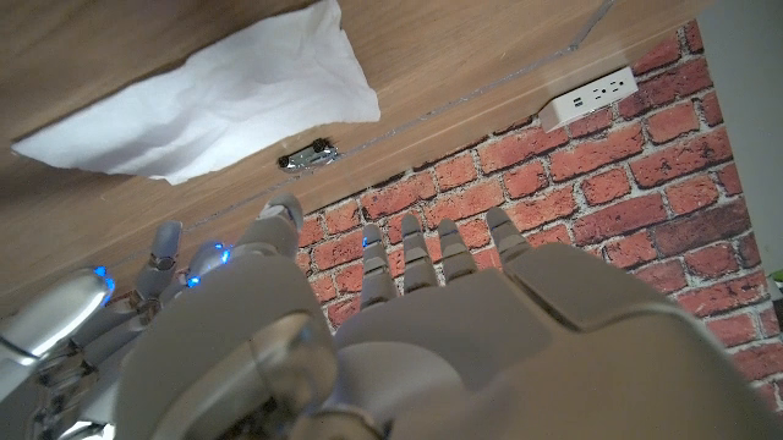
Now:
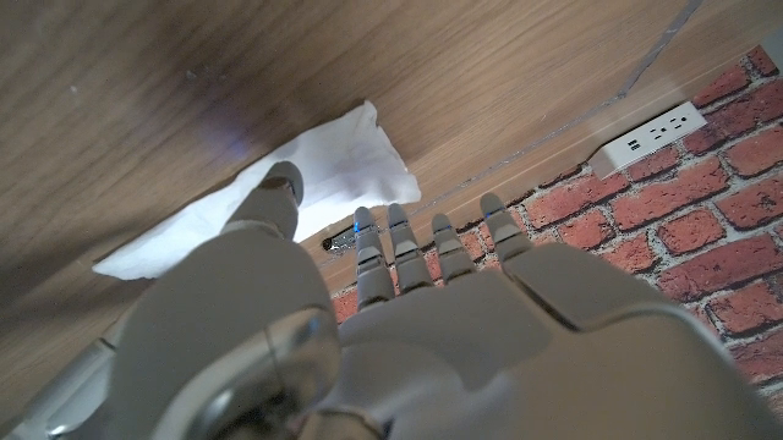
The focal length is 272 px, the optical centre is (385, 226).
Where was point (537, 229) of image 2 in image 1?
[486, 174]
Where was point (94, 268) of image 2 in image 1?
[15, 148]
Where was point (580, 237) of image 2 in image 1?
[520, 184]
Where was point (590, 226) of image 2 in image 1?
[530, 175]
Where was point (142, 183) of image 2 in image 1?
[73, 47]
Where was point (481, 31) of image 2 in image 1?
out of view
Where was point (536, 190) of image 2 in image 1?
[490, 136]
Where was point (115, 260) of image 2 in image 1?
[41, 142]
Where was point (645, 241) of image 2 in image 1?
[570, 192]
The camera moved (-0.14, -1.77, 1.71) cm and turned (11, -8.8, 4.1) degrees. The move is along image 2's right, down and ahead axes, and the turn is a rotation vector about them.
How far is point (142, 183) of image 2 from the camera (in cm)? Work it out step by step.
Match in image 1: (73, 47)
Lens distortion: small, but non-square pixels can throw off triangulation
Depth ~ 13.4 cm
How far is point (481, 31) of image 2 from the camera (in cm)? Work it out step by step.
Match in image 1: out of view, so can't triangulate
Depth ~ 13.8 cm
